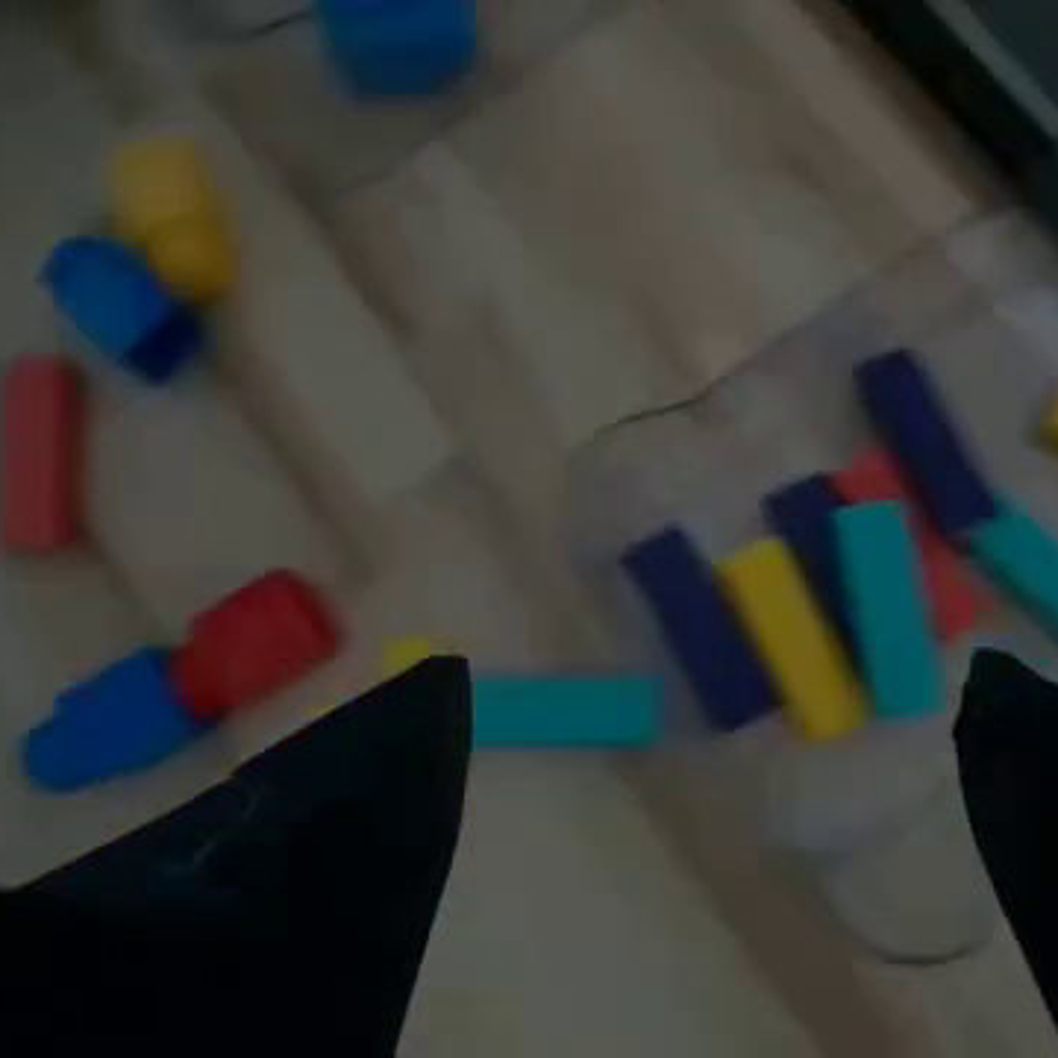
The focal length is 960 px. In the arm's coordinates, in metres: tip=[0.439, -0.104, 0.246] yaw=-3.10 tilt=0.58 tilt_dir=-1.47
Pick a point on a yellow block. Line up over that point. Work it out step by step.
Yellow block: at (765, 583)
Where the gripper would land: (682, 731)
Gap right in the picture ≈ 0.030 m
Gap up in the picture ≈ 0.053 m
Picture right, in the arm's axes = (cos(yaw), sin(yaw)) = (cos(-3.10), sin(-3.10)) = (-0.999, -0.042)
Picture up, in the arm's axes = (-sin(yaw), cos(yaw)) = (0.042, -0.999)
Move = gap right × picture right + gap up × picture up = 0.030 × (-0.999, -0.042) + 0.053 × (0.042, -0.999) = (-0.028, -0.054) m
Target = tip + move = (0.439, -0.104) + (-0.028, -0.054) = (0.411, -0.158) m
Distance to move = √((-0.028)² + (-0.054)²) = 0.061 m
Lined up before moving (within 0.02 m)? 0.061 ≥ 0.02, so no
